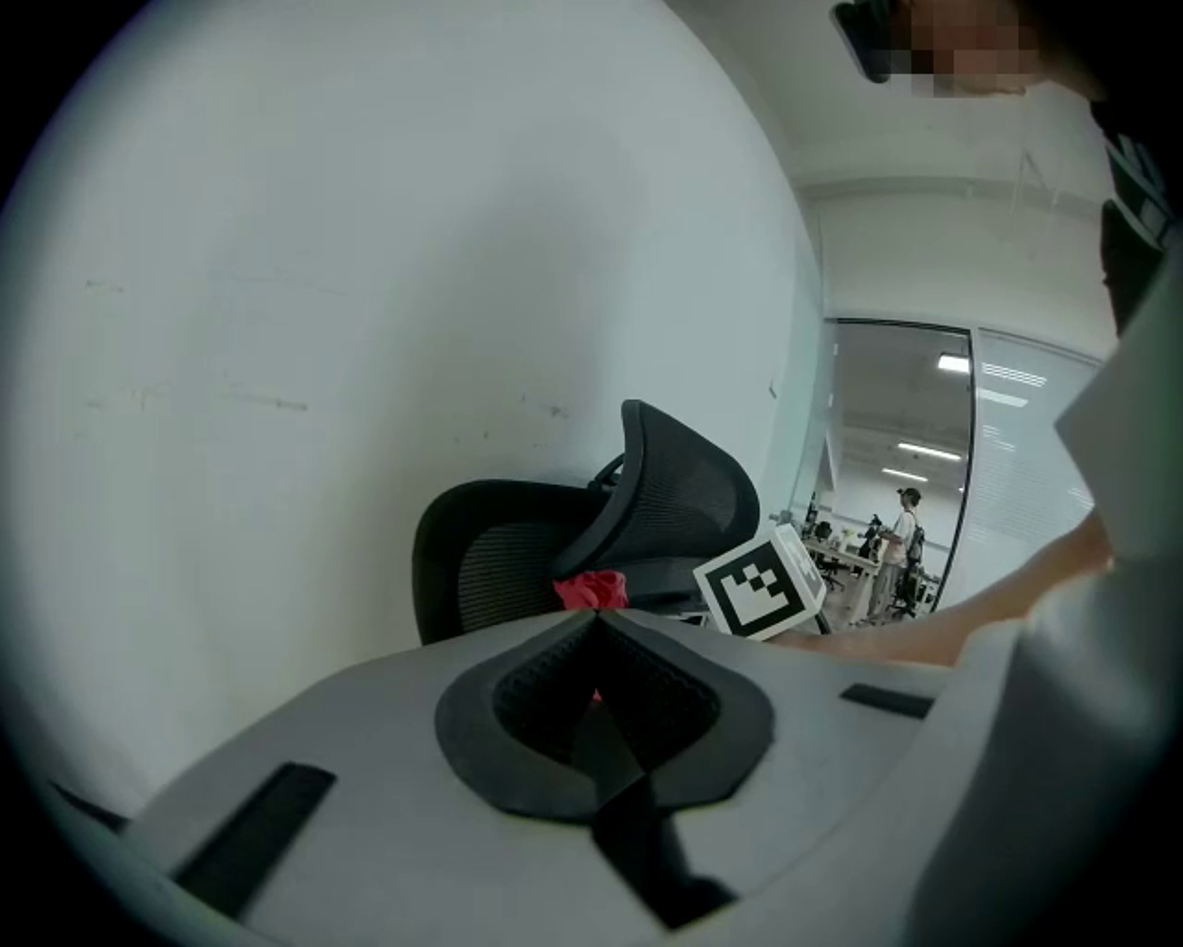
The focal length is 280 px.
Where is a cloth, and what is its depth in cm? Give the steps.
Position in the image: (594, 589)
Edge pixels: (555, 592), (624, 588)
Size in the image = √((624 − 555)² + (592 − 588)²) = 69 px
Physical size ≈ 6.5 cm
Distance from the camera = focal length × physical size ÷ size in the image = 280 × 6.5 ÷ 69 = 26.4 cm
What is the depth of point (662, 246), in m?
0.39
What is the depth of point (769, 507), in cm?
95.9
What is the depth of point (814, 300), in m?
1.13
